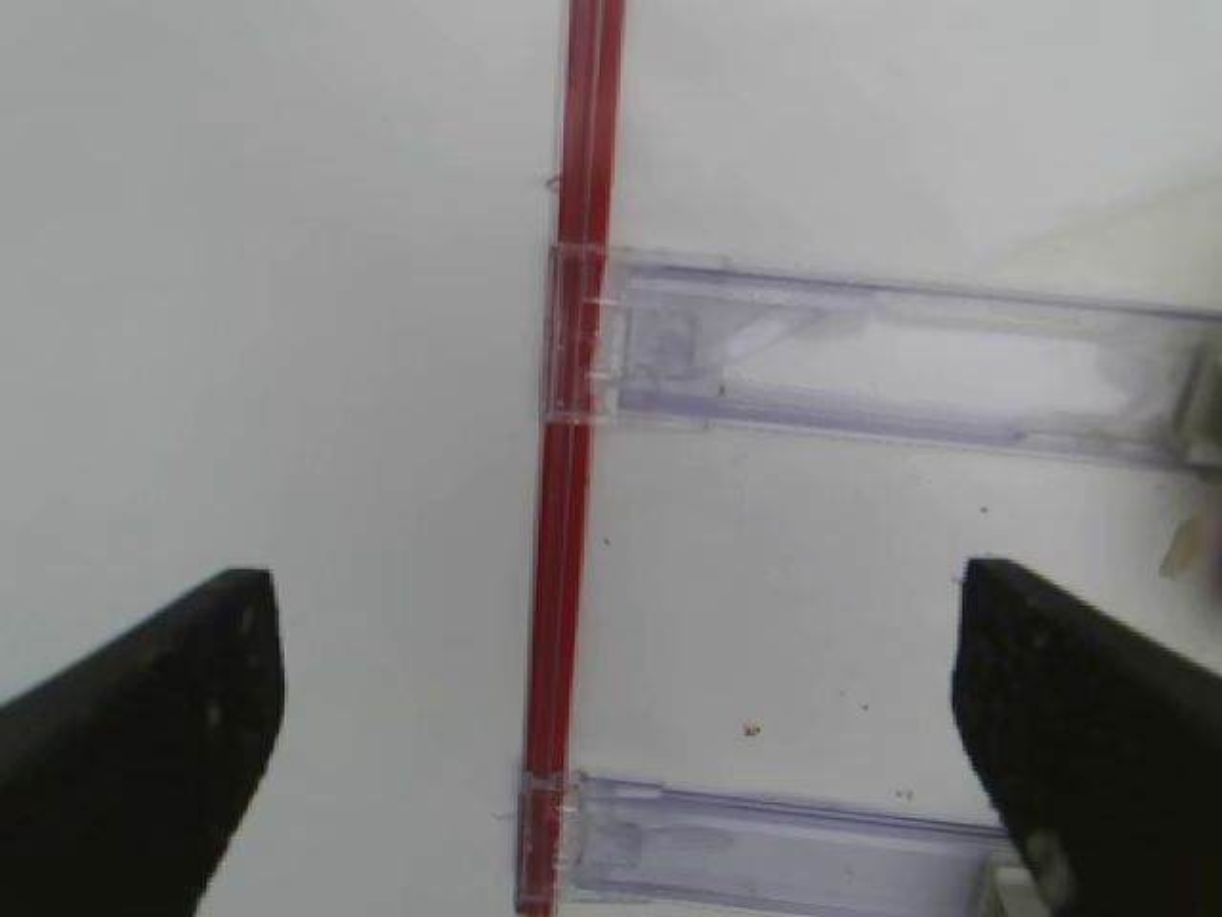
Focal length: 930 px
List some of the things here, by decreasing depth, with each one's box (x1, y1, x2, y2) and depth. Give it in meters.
clear plastic holder: [559, 774, 1018, 917], 0.253 m
clear plastic holder: [544, 246, 1222, 464], 0.201 m
red strip: [517, 0, 626, 917], 0.180 m

